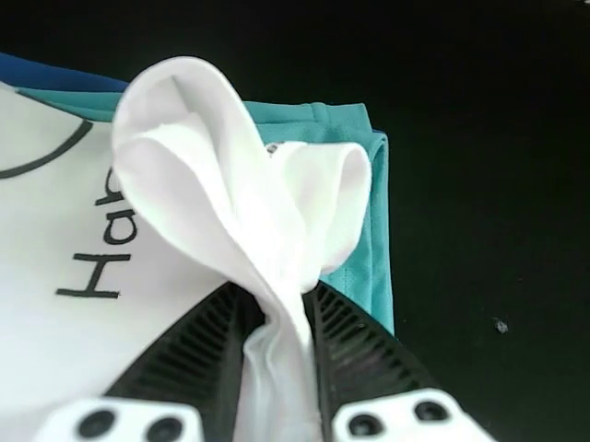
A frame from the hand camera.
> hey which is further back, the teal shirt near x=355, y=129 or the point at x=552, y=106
The point at x=552, y=106.
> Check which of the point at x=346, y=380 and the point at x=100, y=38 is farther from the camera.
The point at x=100, y=38.
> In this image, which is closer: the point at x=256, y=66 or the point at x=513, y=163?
The point at x=256, y=66.
